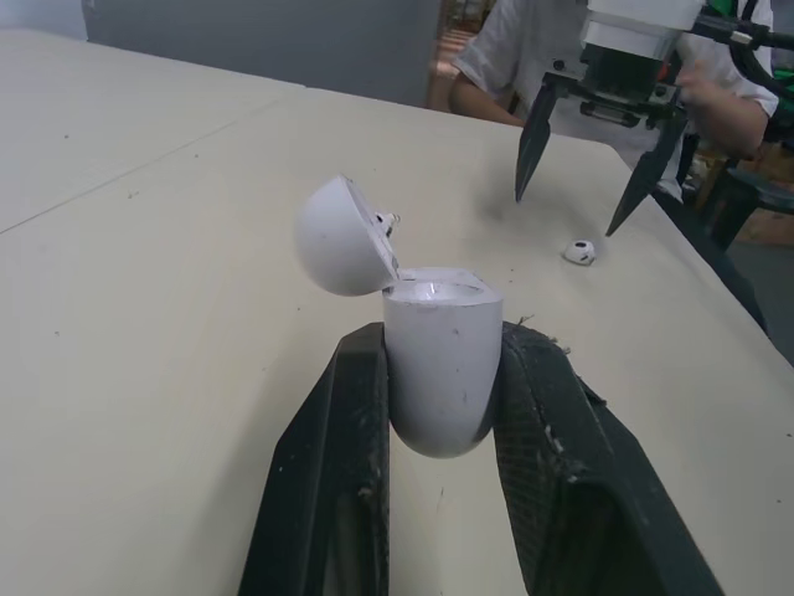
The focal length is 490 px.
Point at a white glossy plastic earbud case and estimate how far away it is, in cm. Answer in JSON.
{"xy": [439, 359], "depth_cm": 7.4}
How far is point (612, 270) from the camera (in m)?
0.32
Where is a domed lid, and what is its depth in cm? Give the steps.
Pixel: (344, 234)
Edge pixels: (301, 206), (392, 281)
Size in the image = √((392 - 301)² + (281 - 206)²) = 118 px
Actual size ≈ 1.9 cm
Depth = focal length · actual size / size in the image = 490 · 1.9 / 118 = 7.9 cm
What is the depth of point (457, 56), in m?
0.97
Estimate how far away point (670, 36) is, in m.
0.22
